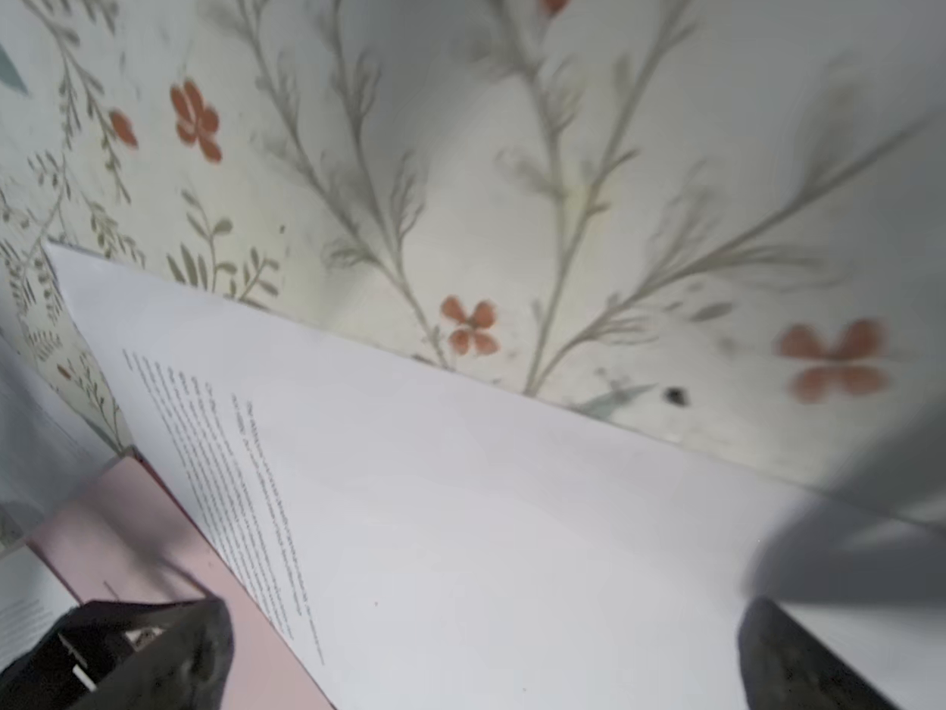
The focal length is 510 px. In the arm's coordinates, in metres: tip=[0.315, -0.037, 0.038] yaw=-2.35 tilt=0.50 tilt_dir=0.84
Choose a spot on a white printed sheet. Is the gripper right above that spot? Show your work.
White printed sheet: at (535, 563)
Spot straight below the gripper: (546, 509)
Offset right in the picture ~ -0.002 m
Offset up in the picture ~ -0.019 m
Picture right, in the arm's axes = (cos(yaw), sin(yaw)) = (cos(-2.35), sin(-2.35)) = (-0.703, -0.711)
Picture up, in the arm's axes = (-sin(yaw), cos(yaw)) = (0.711, -0.703)
Move = offset right * picture right + offset up * picture up = -0.002 * (-0.703, -0.711) + (-0.019) * (0.711, -0.703) = (-0.012, 0.015) m
Target = tip + move = (0.315, -0.037) + (-0.012, 0.015) = (0.303, -0.022) m
Distance to move = sqrt((-0.012)**2 + 0.015**2) = 0.019 m
Lined up (within 0.02 m)? 0.019 < 0.02, so yes
